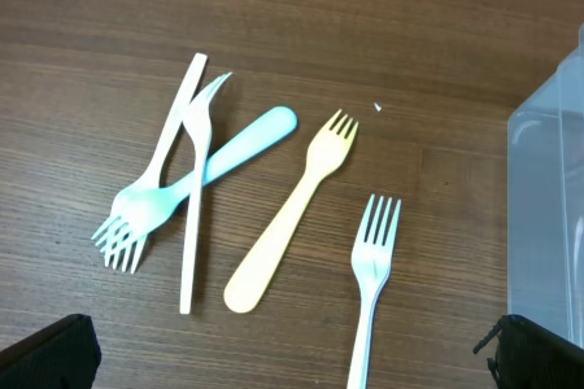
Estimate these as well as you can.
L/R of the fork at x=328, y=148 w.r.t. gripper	right
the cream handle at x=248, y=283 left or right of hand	left
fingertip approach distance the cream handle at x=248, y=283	142 mm
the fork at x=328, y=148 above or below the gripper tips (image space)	above
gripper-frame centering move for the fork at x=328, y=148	right by 21 mm / down by 35 mm
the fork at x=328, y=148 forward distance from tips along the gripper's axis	210 mm
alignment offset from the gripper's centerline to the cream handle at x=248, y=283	left by 32 mm / down by 100 mm
